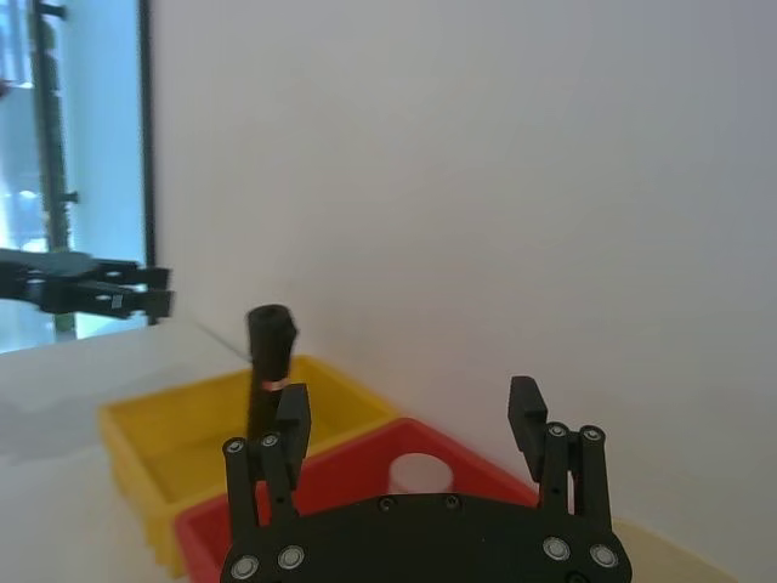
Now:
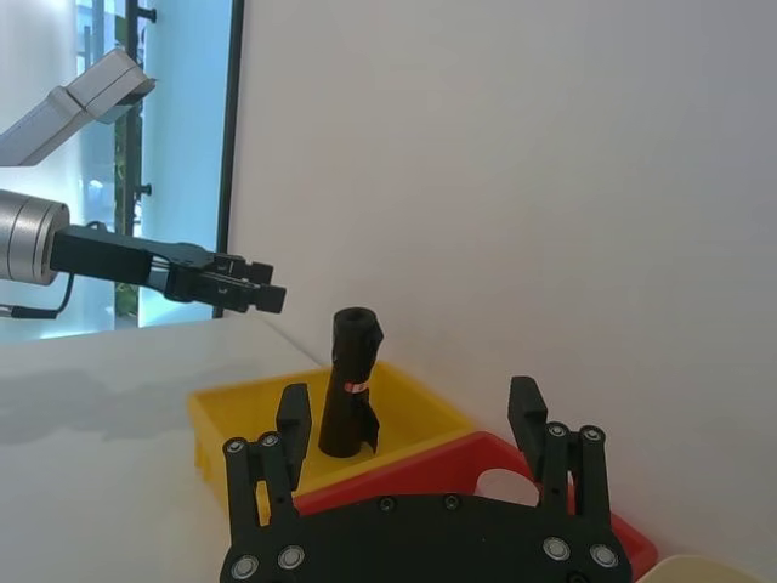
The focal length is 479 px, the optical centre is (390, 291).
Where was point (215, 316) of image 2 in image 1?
[149, 323]
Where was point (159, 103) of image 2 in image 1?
[77, 107]
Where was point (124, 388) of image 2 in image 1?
[39, 407]
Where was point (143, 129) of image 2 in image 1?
[64, 134]
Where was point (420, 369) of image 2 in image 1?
[346, 362]
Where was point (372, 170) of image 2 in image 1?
[285, 166]
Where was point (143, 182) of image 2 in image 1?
[69, 190]
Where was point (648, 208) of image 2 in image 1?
[534, 188]
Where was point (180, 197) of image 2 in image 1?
[107, 204]
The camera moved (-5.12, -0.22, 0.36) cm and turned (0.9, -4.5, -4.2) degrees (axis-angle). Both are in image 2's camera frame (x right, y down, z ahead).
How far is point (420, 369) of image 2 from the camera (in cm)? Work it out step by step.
Match in image 1: (346, 362)
Lens distortion: small
Without the rotation = (346, 362) rotated by (-0.9, 4.5, 4.2) degrees = (378, 367)
Shift in x = 378 - 420 = -42 px
Pixels from centre = 378 - 390 = -12 px
Depth = (focal length * move right - pixels from centre * move ahead) / shift = (479 * (-5.12) - (-12) * 0.36) / (-42) = (-2452.48 - (-4.32)) / (-42) = -2448.16 / (-42) = 58.3 cm
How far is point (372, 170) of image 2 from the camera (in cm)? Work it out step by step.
Match in image 1: (285, 166)
Lens distortion: small
Without the rotation = (285, 166) rotated by (-0.9, 4.5, 4.2) degrees = (333, 170)
Shift in x = 333 - 372 = -39 px
Pixels from centre = 333 - 390 = -57 px
Depth = (focal length * move right - pixels from centre * move ahead) / shift = (479 * (-5.12) - (-57) * 0.36) / (-39) = (-2452.48 - (-20.52)) / (-39) = -2431.96 / (-39) = 62.4 cm
